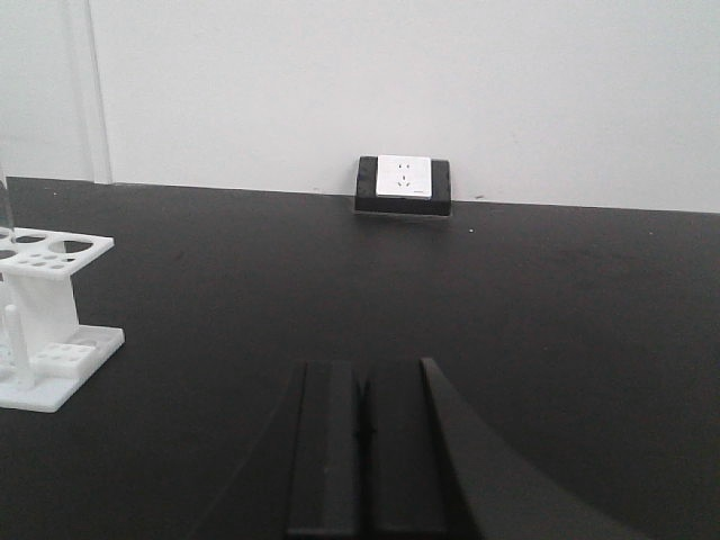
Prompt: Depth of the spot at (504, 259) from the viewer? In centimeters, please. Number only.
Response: 65.3

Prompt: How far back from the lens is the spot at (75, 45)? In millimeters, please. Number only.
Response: 855

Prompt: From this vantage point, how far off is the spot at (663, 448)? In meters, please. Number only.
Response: 0.368

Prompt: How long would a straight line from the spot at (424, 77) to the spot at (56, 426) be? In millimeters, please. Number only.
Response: 687

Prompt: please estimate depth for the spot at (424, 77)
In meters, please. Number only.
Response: 0.853

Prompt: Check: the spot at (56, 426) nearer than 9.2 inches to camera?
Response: No.

